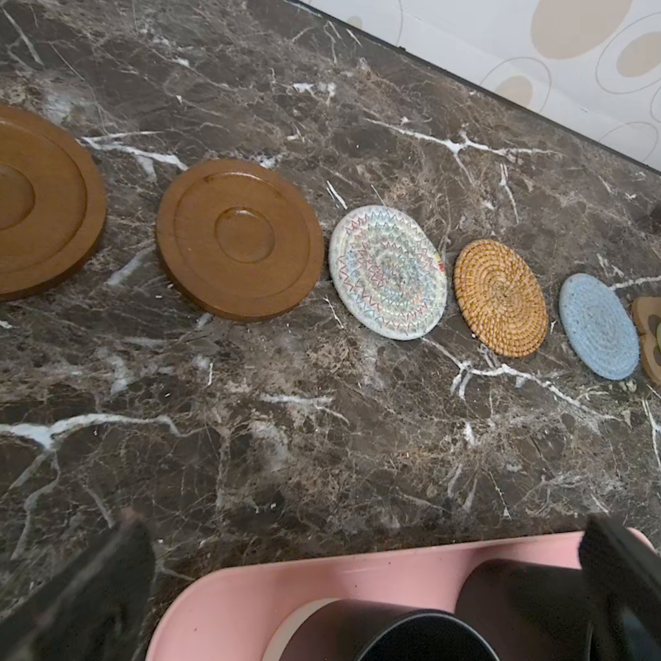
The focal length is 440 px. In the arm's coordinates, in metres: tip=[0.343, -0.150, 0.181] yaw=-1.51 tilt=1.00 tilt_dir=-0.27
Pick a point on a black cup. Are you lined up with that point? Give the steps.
Black cup: pixel (362, 644)
Where the gripper would land if lowered straight down: (212, 539)
Gap right in the picture ≈ 0.036 m
Gap up in the picture ≈ -0.030 m
Picture right, in the arm's axes = (cos(yaw), sin(yaw)) = (cos(-1.51), sin(-1.51)) = (0.061, -0.998)
Picture up, in the arm's axes = (-sin(yaw), cos(yaw)) = (0.998, 0.061)
Move = gap right × picture right + gap up × picture up = 0.036 × (0.061, -0.998) + (-0.030) × (0.998, 0.061) = (-0.028, -0.038) m
New position = tip + move = (0.343, -0.150) + (-0.028, -0.038) = (0.315, -0.188) m
Length of the move = √((-0.028)² + (-0.038)²) = 0.047 m
Lined up (within 0.02 m)? 0.047 ≥ 0.02, so no
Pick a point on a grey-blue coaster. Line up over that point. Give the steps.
Grey-blue coaster: pixel (595, 318)
Where the gripper would land if lowered straight down: (212, 539)
Gap right in the picture ≈ 0.349 m
Gap up in the picture ≈ 0.182 m
Picture right, in the arm's axes = (cos(yaw), sin(yaw)) = (cos(-1.51), sin(-1.51)) = (0.061, -0.998)
Picture up, in the arm's axes = (-sin(yaw), cos(yaw)) = (0.998, 0.061)
Move = gap right × picture right + gap up × picture up = 0.349 × (0.061, -0.998) + 0.182 × (0.998, 0.061) = (0.203, -0.337) m
New position = tip + move = (0.343, -0.150) + (0.203, -0.337) = (0.546, -0.487) m
Length of the move = √(0.203² + (-0.337)²) = 0.393 m
Lined up before the move (within 0.02 m)? 0.393 ≥ 0.02, so no
